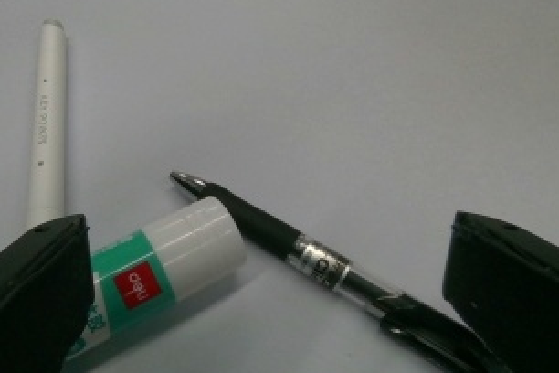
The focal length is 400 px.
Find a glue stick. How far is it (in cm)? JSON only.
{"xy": [159, 269], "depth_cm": 11.3}
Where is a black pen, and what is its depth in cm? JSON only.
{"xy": [315, 262], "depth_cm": 13.3}
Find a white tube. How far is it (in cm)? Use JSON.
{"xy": [48, 125], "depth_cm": 16.0}
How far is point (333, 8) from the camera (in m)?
0.234
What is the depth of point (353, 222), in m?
0.152
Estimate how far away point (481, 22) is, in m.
0.230
